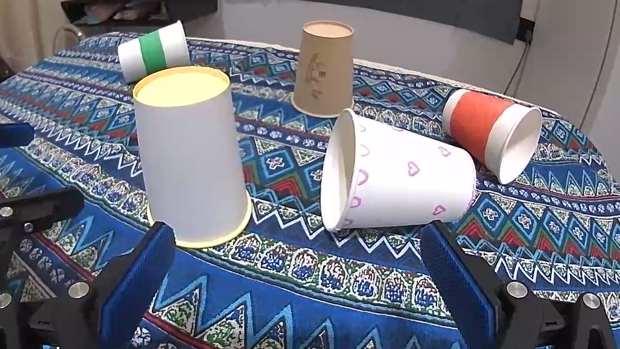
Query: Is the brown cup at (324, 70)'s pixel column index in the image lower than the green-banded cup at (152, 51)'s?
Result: no
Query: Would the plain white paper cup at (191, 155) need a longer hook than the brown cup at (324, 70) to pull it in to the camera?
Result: no
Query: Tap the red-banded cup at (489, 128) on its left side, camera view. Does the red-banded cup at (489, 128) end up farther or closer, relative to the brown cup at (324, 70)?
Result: farther
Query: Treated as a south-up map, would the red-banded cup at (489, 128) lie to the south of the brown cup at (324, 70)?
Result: no
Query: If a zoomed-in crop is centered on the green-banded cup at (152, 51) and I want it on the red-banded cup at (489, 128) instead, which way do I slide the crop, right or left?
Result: right
